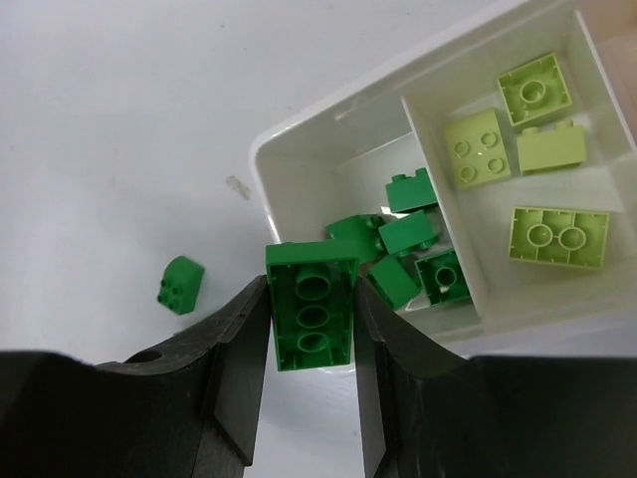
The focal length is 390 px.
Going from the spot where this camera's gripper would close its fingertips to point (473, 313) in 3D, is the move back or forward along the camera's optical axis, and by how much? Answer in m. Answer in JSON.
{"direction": "forward", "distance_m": 0.066}

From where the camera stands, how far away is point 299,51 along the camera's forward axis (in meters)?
0.315

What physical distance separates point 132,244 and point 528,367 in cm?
44.5

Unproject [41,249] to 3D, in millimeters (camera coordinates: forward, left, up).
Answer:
(496, 367, -17)

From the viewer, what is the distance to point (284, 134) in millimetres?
220

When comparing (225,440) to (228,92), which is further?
(228,92)

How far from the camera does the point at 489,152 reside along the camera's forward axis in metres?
0.232

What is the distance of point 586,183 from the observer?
22.6 centimetres

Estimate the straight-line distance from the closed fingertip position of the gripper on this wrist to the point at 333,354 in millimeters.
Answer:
31

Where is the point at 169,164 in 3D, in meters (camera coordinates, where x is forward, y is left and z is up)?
(0.386, 0.156, 0.071)

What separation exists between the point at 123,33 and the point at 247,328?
1.421 ft

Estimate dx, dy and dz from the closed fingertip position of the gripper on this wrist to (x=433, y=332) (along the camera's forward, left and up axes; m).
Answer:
(0.056, -0.062, -0.031)

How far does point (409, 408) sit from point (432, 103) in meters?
0.216

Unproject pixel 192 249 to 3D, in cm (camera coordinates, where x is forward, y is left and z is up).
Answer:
(37.8, 13.1, -1.3)

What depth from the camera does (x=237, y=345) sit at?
0.297 ft

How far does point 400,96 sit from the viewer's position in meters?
0.214

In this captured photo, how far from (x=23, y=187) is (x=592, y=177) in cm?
62.3

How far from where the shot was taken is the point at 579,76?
0.199 meters

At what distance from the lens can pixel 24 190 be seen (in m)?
0.507

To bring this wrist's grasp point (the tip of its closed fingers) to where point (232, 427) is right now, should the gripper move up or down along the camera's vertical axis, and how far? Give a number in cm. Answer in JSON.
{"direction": "down", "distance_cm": 2.4}

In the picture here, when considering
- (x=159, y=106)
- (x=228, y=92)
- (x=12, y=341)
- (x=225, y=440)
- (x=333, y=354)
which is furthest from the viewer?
(x=12, y=341)

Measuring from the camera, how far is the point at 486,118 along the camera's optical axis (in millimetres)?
235

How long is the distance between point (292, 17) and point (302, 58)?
3.6cm

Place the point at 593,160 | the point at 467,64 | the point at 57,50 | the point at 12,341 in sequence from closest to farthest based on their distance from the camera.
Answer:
the point at 467,64, the point at 593,160, the point at 57,50, the point at 12,341

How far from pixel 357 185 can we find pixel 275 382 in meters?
0.186

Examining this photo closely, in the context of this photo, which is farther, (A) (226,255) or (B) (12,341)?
(B) (12,341)

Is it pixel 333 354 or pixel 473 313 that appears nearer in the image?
pixel 333 354
